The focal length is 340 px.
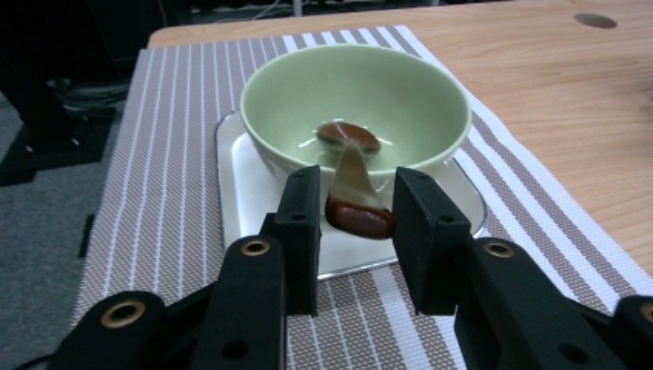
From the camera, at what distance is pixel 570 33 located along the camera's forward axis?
40.4 cm

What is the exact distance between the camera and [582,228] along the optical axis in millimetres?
207

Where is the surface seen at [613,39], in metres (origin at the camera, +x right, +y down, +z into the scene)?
(0.339, -0.173, 0.392)

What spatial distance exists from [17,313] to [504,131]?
1.04m

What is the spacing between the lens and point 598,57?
0.36 metres

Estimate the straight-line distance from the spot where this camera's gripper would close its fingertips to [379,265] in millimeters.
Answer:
81

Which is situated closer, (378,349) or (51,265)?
(378,349)

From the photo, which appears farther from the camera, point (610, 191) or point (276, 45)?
point (276, 45)

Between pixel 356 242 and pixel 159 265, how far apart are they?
112mm

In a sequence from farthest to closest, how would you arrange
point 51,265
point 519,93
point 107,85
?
point 107,85 → point 51,265 → point 519,93

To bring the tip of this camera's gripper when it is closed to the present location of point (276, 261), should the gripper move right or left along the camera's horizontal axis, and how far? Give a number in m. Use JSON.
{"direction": "left", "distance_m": 0.020}

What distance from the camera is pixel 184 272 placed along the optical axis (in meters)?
0.18

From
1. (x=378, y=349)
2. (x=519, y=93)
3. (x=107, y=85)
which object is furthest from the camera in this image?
(x=107, y=85)

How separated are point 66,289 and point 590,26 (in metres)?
1.13

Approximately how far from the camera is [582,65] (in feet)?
1.15

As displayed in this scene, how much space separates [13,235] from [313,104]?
1.10 metres

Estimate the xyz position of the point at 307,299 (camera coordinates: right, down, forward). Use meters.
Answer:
(-0.005, 0.027, 0.080)

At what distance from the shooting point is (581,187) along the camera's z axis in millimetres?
231

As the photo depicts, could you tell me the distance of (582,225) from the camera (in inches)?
8.22

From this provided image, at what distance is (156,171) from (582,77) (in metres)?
0.40

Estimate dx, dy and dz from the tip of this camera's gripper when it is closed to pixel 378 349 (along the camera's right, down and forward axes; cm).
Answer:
(1.5, 7.0, 4.4)

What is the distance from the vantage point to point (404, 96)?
22.0cm

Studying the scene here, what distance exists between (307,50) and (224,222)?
0.12 metres

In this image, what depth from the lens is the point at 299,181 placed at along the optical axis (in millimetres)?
97

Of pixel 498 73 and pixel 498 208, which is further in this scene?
pixel 498 73

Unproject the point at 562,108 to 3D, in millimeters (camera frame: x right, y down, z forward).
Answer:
(211, -69, 296)

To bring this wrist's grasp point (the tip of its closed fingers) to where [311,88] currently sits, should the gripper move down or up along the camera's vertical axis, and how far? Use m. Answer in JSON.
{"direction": "up", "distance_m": 0.072}
